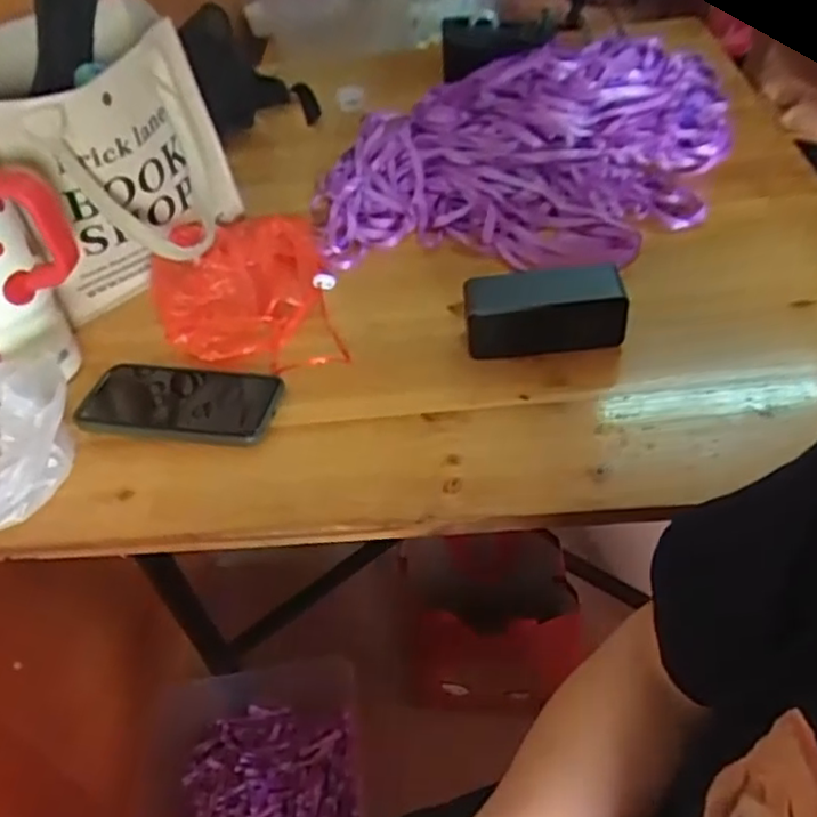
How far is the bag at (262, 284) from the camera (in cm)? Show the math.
Edge pixels: (152, 293), (323, 293)
True size ≈ 15.8 cm
Apparent size = 323 − 152 = 171 px
Focal length ≈ 750 px
Distance from the camera = focal length × true size / apparent size = 750 × 15.8 / 171 = 69.3 cm
